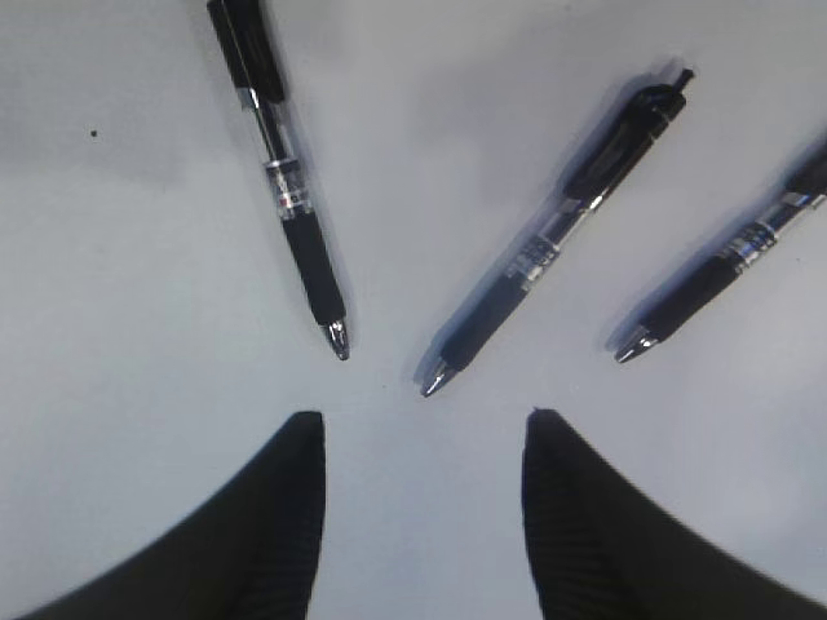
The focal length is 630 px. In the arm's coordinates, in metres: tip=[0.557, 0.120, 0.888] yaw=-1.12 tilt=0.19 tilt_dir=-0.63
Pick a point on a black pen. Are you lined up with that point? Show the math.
Black pen: pixel (805, 190)
Where the gripper would land: (371, 290)
Error right in the picture ≈ 0.161 m
Error up in the picture ≈ 0.033 m
Picture right, in the arm's axes = (cos(yaw), sin(yaw)) = (cos(-1.12), sin(-1.12)) = (0.436, -0.900)
Picture up, in the arm's axes = (-sin(yaw), cos(yaw)) = (0.900, 0.436)
Move = error right × picture right + error up × picture up = 0.161 × (0.436, -0.900) + 0.033 × (0.900, 0.436) = (0.100, -0.131) m
Goal = tip + move = (0.557, 0.120) + (0.100, -0.131) = (0.657, -0.011) m
Distance to move = √(0.100² + (-0.131)²) = 0.165 m
Lined up (within 0.02 m)? 0.165 ≥ 0.02, so no
